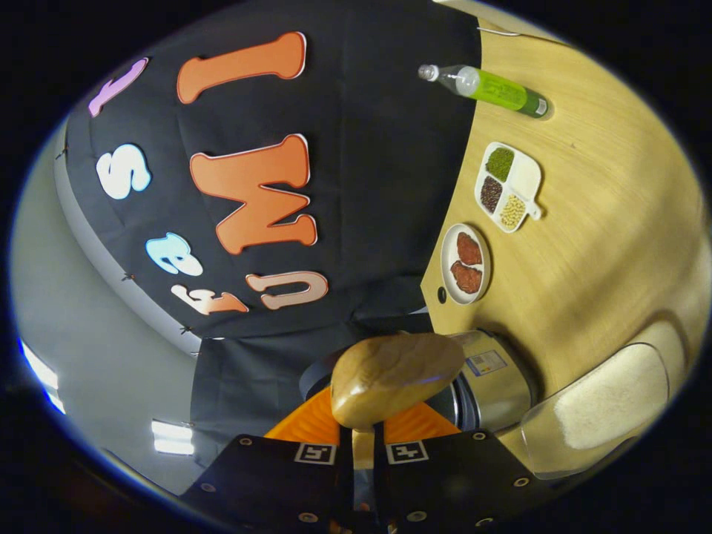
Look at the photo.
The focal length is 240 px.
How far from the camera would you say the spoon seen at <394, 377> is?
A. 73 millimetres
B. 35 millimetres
A
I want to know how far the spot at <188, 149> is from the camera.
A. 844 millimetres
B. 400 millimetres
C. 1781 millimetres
B
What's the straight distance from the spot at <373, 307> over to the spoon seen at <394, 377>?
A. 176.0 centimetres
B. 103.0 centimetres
B
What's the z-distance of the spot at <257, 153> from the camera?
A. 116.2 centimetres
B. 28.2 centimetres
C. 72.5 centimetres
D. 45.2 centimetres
D
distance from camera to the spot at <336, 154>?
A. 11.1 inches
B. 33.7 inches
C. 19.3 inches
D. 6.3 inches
C
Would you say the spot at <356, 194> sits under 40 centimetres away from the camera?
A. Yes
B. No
B
